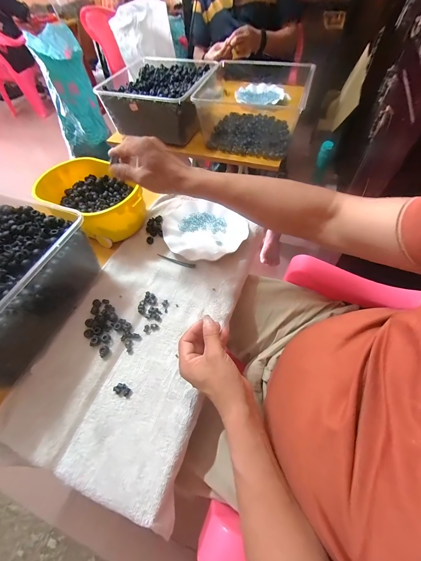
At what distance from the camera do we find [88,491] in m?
0.305

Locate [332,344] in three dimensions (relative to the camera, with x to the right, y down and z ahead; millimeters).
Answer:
(158, 83, 301)

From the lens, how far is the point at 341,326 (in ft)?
1.069

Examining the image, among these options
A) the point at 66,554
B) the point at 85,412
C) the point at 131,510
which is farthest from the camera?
the point at 66,554

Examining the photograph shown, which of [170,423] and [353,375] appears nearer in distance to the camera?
[353,375]

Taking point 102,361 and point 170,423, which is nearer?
point 170,423

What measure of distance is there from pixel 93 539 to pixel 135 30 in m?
1.878

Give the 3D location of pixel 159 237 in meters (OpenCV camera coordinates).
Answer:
(-0.117, -0.100, 0.538)

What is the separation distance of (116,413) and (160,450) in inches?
3.43

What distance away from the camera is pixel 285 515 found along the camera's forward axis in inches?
9.28

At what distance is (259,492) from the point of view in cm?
24.9

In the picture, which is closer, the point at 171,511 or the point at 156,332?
the point at 171,511

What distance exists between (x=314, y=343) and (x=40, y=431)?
420 mm

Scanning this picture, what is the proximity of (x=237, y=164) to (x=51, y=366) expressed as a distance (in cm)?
70.3

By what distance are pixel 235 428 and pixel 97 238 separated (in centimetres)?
46.3

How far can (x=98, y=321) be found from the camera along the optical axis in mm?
426

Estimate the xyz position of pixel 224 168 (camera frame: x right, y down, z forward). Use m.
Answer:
(0.046, -0.355, 0.739)

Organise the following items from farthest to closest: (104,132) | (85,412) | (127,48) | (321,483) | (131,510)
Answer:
(104,132) → (127,48) → (85,412) → (131,510) → (321,483)

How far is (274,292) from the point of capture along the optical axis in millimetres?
484

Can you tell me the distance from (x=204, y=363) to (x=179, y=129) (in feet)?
2.333

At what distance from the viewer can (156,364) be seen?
38.7 cm

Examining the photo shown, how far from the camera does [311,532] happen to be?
23.6 centimetres

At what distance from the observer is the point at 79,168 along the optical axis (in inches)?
21.94
